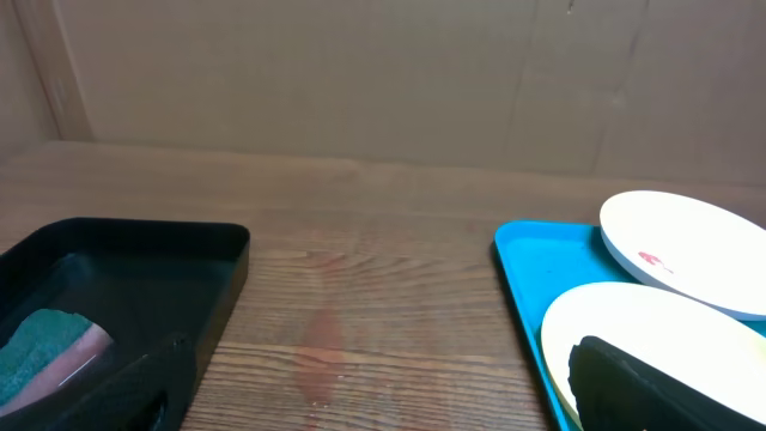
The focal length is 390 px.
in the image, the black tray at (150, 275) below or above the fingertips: Above
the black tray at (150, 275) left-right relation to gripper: Left
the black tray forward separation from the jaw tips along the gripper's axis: 22cm
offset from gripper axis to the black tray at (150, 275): Left 21cm / down 13cm
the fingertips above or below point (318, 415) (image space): Above
